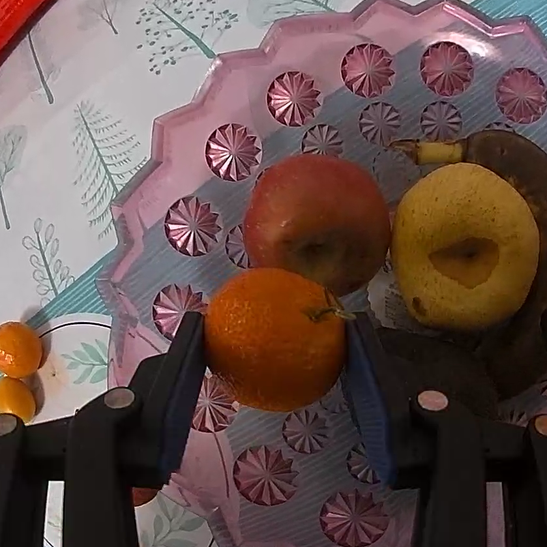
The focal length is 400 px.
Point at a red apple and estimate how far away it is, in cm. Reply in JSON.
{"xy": [318, 221], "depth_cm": 15.7}
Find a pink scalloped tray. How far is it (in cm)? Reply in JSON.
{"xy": [201, 107], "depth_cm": 19.1}
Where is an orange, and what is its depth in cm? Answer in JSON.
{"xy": [276, 362], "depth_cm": 10.0}
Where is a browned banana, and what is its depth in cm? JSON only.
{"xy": [527, 173], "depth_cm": 15.6}
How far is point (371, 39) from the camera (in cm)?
19.0
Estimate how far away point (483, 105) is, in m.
0.18
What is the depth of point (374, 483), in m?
0.14
